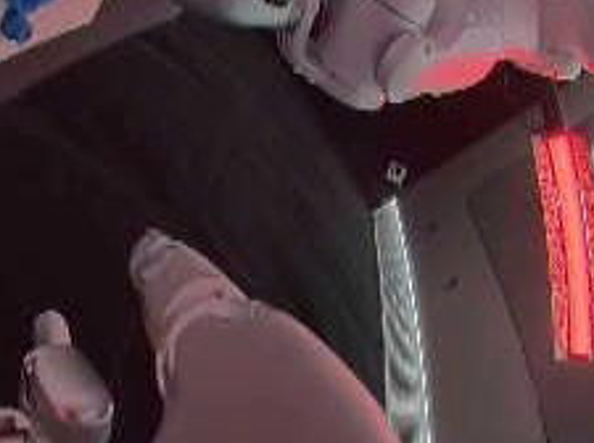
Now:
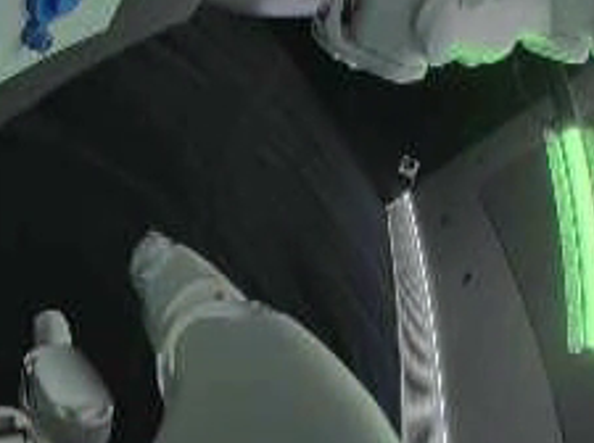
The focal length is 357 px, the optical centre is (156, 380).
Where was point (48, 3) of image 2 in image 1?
out of view
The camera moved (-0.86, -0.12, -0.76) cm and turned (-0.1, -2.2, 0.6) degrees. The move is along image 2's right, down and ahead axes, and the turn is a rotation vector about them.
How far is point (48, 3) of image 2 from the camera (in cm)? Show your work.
Match in image 1: out of view, so can't triangulate
Depth: about 20.3 cm
